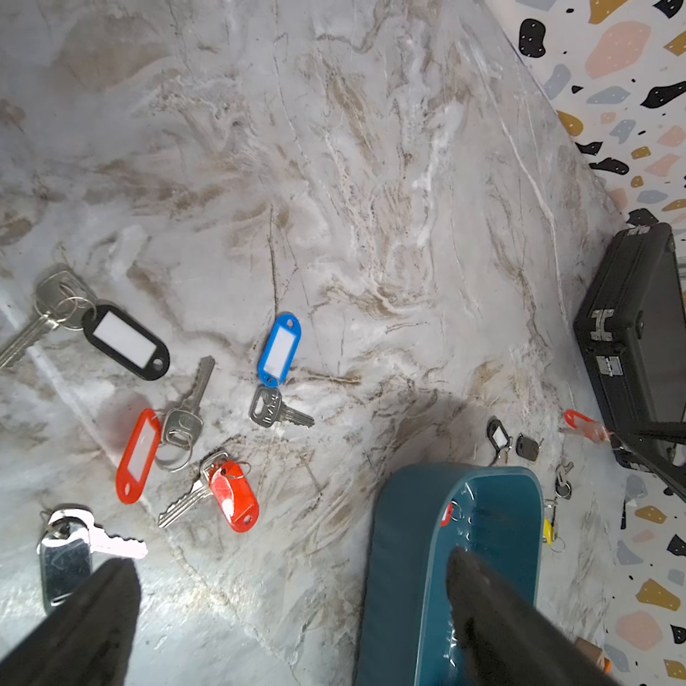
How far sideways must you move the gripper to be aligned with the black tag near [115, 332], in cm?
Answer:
9 left
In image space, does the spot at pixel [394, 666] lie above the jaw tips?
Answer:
No
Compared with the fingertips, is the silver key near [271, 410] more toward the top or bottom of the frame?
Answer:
Top
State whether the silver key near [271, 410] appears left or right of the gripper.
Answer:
left
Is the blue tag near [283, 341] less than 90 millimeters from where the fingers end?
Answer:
No
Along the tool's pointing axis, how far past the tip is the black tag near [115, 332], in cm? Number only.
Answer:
12
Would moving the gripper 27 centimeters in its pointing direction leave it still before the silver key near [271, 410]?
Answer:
No
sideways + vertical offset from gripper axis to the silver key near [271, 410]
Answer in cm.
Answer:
1 left and 6 down
